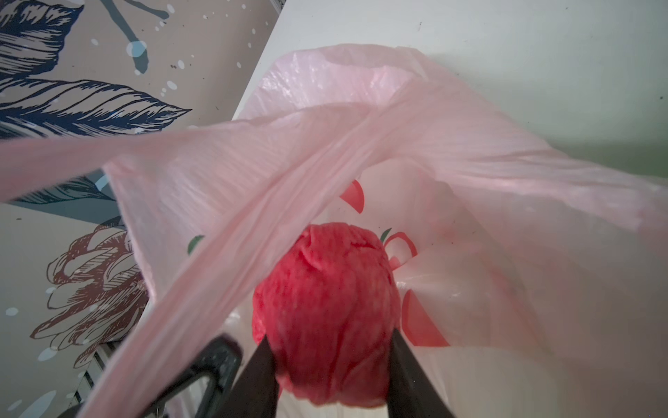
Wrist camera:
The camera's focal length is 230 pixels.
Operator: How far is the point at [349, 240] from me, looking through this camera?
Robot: 9.5 cm
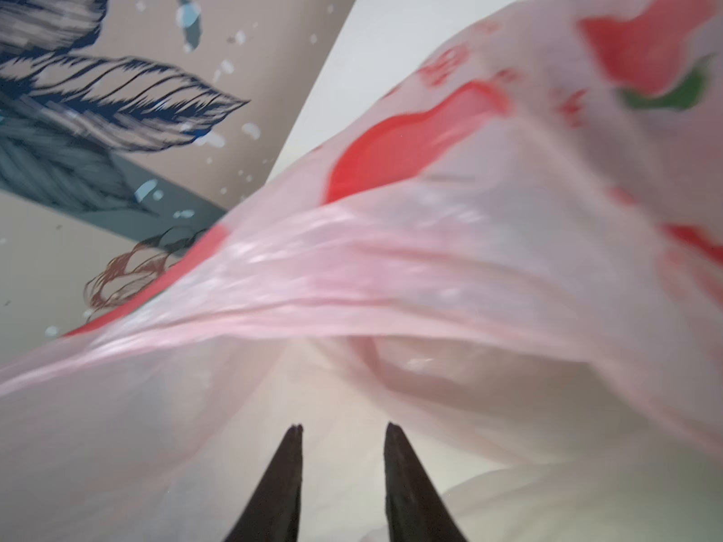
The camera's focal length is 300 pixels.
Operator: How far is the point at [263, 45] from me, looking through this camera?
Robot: 40.4 cm
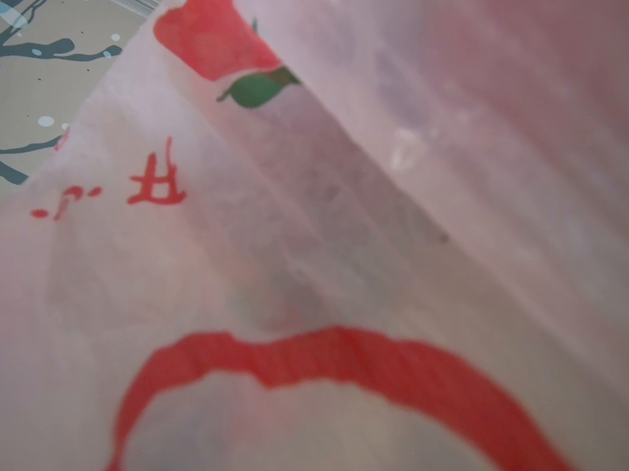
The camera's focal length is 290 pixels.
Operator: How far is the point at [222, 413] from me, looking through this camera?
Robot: 8.5 cm
